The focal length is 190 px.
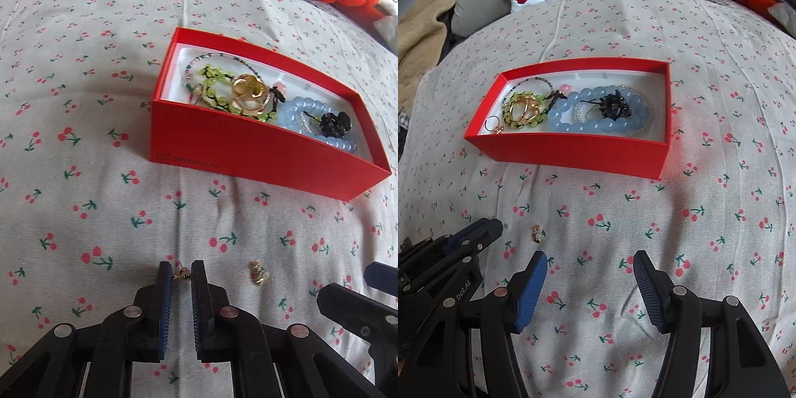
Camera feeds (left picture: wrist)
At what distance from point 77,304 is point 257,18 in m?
0.40

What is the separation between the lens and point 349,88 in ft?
0.52

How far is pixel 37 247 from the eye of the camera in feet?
0.36

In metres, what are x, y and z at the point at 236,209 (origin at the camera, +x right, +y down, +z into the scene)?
(0.025, 0.007, 0.149)

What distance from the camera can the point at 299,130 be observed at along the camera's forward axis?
0.14 metres

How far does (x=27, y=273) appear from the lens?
0.10 meters

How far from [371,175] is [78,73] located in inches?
10.21

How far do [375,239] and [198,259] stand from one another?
171 mm

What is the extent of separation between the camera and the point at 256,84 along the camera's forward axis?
0.428ft

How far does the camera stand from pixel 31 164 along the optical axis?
124 mm

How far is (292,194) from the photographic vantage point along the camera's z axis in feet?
0.53

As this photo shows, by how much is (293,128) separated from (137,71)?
0.456ft

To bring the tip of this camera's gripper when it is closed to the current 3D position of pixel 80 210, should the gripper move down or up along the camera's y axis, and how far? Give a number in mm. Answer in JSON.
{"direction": "up", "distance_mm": 32}

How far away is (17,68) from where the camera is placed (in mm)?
157

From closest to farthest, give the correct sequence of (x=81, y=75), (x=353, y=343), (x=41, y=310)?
(x=41, y=310) → (x=353, y=343) → (x=81, y=75)

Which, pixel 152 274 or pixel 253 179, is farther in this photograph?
pixel 253 179

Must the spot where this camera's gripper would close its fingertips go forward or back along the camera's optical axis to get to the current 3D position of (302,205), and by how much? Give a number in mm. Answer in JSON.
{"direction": "forward", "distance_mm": 32}

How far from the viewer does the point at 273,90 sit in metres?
0.15

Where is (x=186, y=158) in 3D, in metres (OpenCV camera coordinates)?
(-0.008, -0.026, 0.142)

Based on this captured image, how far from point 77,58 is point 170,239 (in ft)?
0.66

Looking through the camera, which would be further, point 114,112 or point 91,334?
point 114,112

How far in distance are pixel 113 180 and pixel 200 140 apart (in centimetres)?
5.9

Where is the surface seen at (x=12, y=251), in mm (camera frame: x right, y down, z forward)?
(-118, 33, 103)

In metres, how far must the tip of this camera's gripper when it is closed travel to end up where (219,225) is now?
0.03

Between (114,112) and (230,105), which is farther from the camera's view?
(114,112)

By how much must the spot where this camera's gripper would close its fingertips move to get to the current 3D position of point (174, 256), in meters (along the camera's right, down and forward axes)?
(-0.006, -0.005, -0.001)

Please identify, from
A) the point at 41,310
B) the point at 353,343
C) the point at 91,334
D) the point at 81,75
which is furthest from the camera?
the point at 81,75
